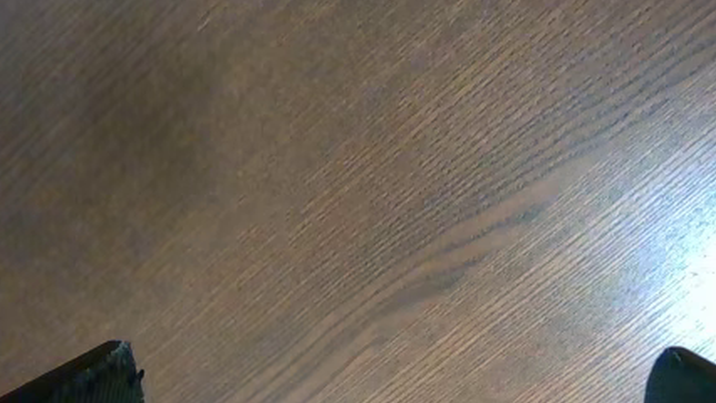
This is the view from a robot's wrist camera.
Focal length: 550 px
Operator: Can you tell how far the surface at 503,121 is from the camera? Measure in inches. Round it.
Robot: approximately 10 inches
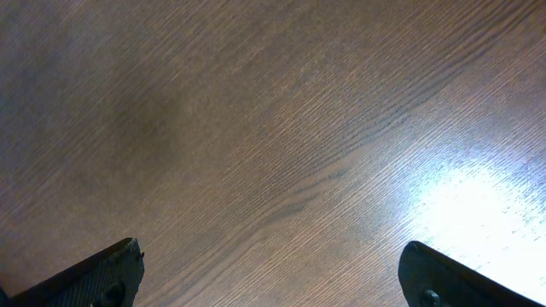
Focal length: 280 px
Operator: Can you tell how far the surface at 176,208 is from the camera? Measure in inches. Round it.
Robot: approximately 10 inches
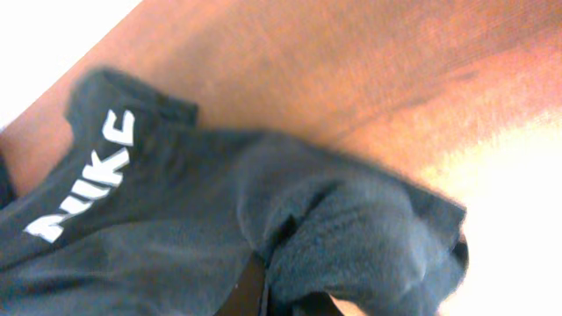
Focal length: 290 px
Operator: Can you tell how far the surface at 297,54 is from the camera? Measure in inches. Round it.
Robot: approximately 15 inches
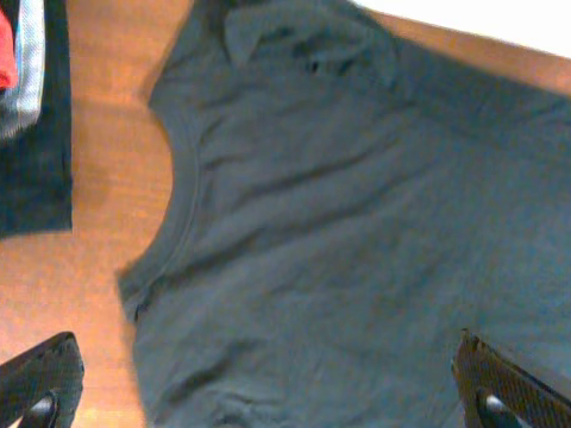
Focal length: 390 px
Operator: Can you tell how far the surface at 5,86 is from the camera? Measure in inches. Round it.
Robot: approximately 11 inches
